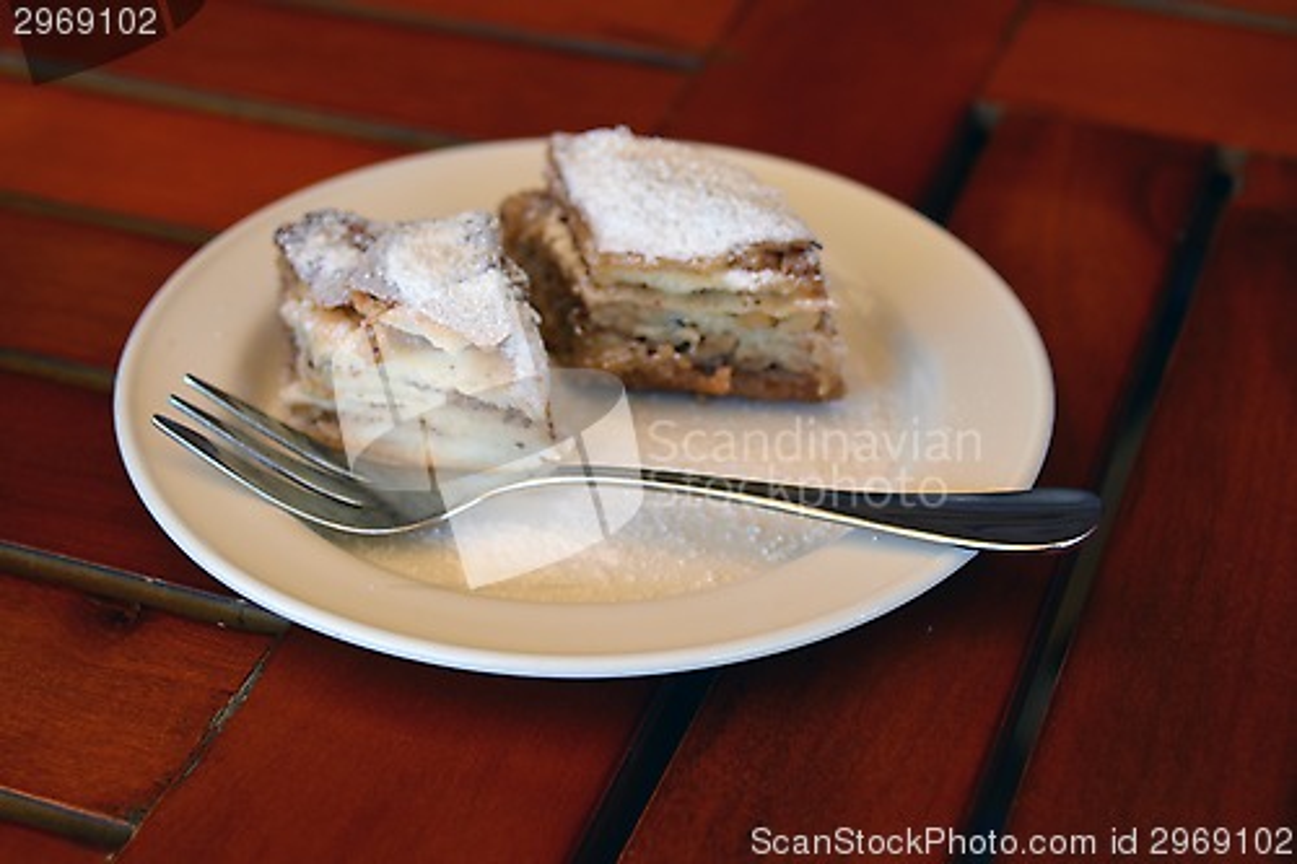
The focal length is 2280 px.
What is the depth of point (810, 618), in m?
0.409
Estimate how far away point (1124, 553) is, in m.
0.444
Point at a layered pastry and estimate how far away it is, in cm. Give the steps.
Location: (673, 271)
Edge pixels: (520, 193), (841, 364)
Size in pixels = √((841 − 520)² + (364 − 193)²) = 364 px
Actual size ≈ 8.1 cm
Distance = focal length × actual size ÷ size in pixels = 2280 × 8.1 ÷ 364 = 50.7 cm
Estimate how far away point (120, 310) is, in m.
0.511
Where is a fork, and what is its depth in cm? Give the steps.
Location: (387, 507)
Edge pixels: (154, 421), (1095, 522)
Size in pixels = √((1095 − 154)² + (522 − 421)²) = 946 px
Actual size ≈ 18.4 cm
Distance = focal length × actual size ÷ size in pixels = 2280 × 18.4 ÷ 946 = 44.3 cm
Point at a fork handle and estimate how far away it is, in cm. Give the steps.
Location: (893, 507)
Edge pixels: (556, 476), (1090, 528)
Size in pixels = √((1090 − 556)² + (528 − 476)²) = 537 px
Actual size ≈ 10.2 cm
Distance = focal length × actual size ÷ size in pixels = 2280 × 10.2 ÷ 537 = 43.3 cm
